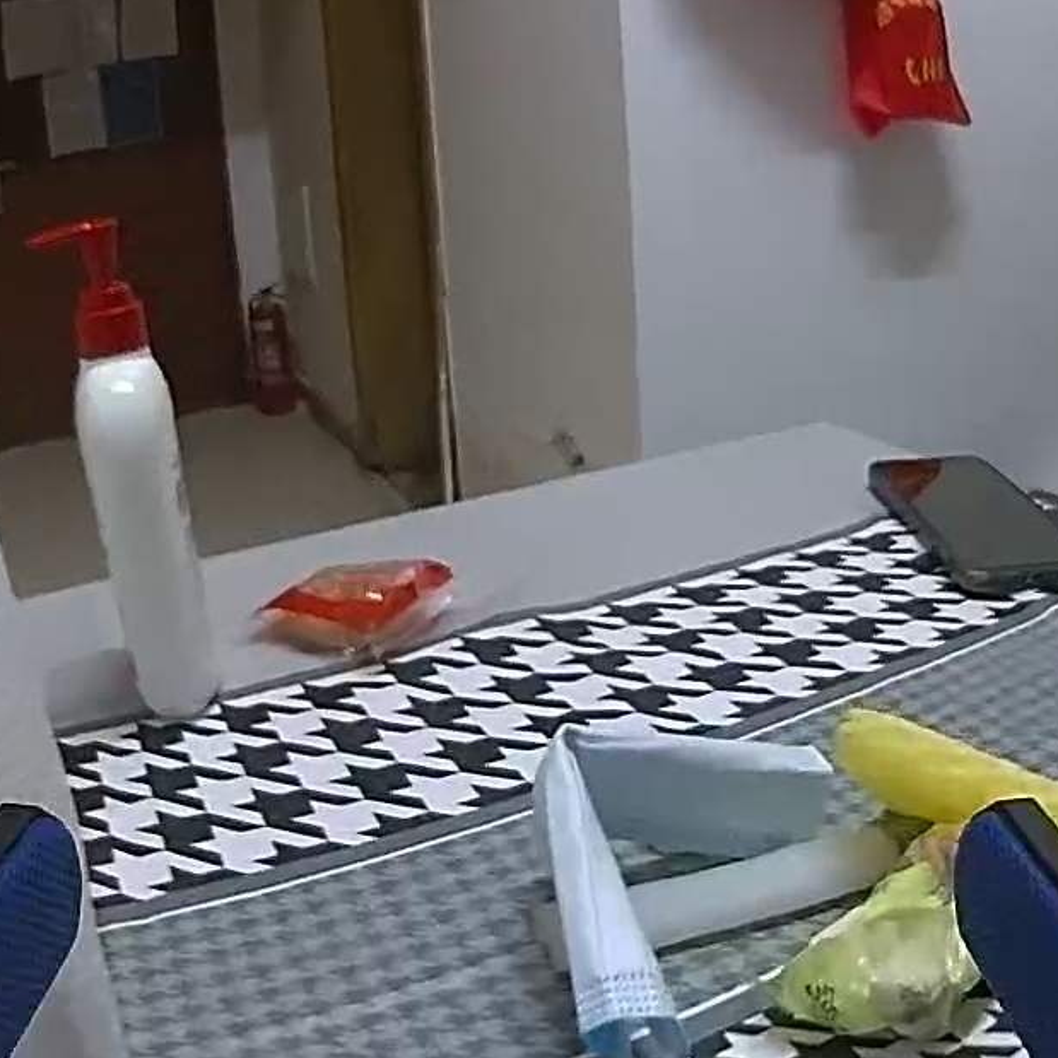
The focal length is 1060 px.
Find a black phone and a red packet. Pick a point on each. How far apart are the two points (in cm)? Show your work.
Black phone: at (981, 523), depth ≈ 50.9 cm
Red packet: at (361, 599), depth ≈ 45.8 cm
Offset in the image plane ≈ 31.1 cm
Depth offset = 50.9 − 45.8 = 5.1 cm
Distance = √(offset in the image plane² + depth offset²) = √(31.1² + 5.1²) = 31.5 cm
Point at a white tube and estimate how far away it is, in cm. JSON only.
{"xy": [746, 875], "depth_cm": 28.8}
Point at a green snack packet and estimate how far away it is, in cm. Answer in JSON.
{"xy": [872, 959], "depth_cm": 23.0}
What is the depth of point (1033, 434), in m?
1.901
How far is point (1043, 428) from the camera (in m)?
1.907
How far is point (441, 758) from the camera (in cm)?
37.9
